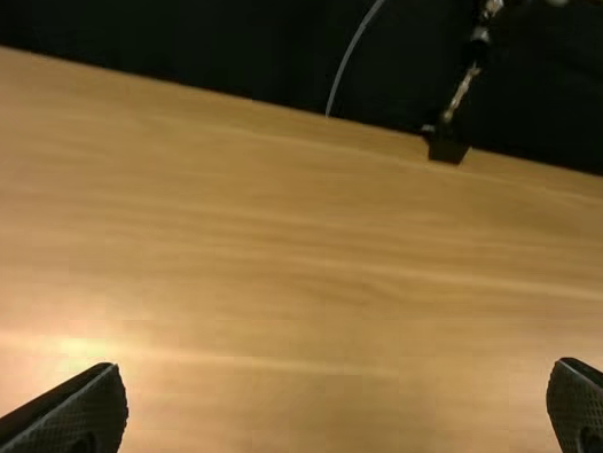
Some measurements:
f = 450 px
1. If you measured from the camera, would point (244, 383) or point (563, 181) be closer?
point (244, 383)
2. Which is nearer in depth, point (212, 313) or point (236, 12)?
point (212, 313)
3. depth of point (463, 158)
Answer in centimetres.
~60.5 centimetres
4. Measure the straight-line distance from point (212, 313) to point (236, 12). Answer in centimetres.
~42.7 centimetres
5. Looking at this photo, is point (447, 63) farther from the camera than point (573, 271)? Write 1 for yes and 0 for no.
1
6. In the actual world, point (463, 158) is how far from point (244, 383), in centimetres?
~43.1 centimetres
